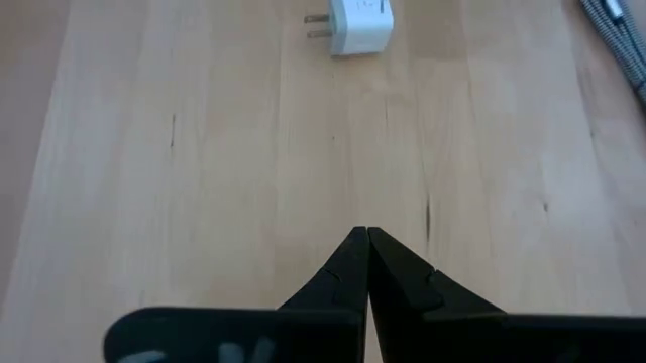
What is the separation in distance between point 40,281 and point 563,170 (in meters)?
0.337

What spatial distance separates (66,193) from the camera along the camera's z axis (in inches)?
7.24

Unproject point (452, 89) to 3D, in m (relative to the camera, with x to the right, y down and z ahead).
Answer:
(0.094, -0.071, 0.240)

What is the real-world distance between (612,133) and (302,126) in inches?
9.50

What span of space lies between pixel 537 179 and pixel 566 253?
5.3 cm

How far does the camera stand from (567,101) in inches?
9.97

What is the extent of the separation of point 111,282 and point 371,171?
0.164 m

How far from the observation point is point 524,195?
0.227 meters

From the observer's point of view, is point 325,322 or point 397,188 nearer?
point 325,322

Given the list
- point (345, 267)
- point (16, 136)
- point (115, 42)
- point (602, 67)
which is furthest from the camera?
point (602, 67)

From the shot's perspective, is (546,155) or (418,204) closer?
(418,204)

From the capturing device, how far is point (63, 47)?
0.675ft

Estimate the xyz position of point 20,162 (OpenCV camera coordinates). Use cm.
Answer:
(-17.4, -1.3, 18.5)

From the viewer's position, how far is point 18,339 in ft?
0.536

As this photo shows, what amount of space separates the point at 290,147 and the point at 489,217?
140mm

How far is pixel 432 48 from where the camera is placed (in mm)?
247

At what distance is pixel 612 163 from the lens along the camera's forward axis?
244 mm

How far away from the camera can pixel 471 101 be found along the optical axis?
24.0 centimetres

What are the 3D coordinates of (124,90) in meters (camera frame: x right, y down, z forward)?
(-0.127, -0.060, 0.204)

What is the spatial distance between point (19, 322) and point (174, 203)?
93 mm

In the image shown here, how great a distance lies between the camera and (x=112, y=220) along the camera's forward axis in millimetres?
184

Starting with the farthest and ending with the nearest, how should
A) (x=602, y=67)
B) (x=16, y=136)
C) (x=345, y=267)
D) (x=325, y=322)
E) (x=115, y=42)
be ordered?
(x=602, y=67)
(x=115, y=42)
(x=16, y=136)
(x=345, y=267)
(x=325, y=322)

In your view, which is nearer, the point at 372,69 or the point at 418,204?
the point at 418,204
